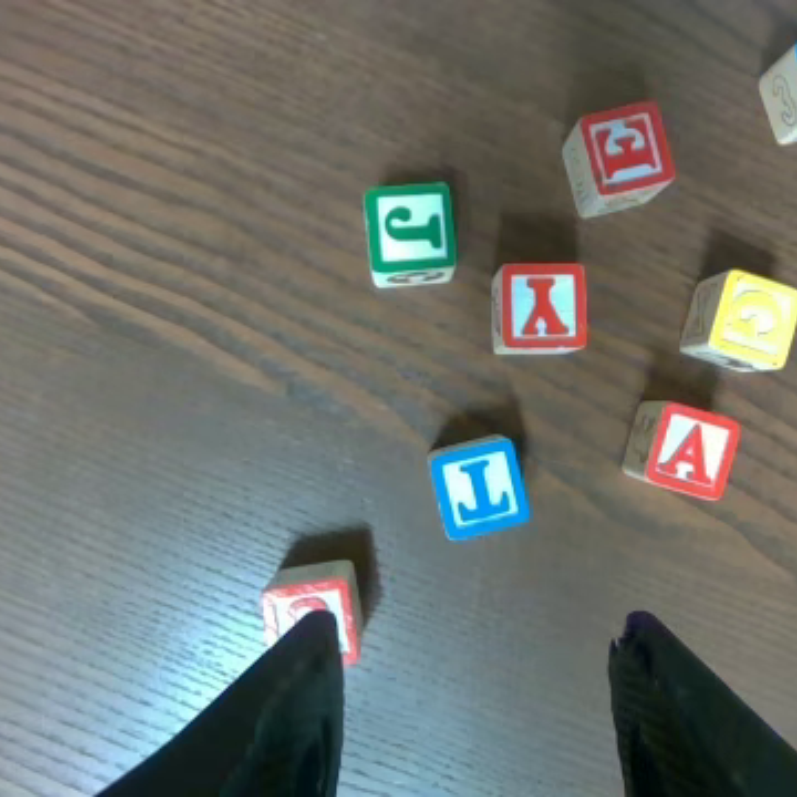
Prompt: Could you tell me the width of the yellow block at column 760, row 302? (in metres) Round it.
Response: 0.03 metres

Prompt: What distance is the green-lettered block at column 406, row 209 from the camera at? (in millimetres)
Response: 250 millimetres

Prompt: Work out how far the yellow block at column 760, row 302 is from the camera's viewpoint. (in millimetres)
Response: 261 millimetres

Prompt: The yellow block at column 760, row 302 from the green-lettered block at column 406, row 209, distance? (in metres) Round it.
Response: 0.13 metres

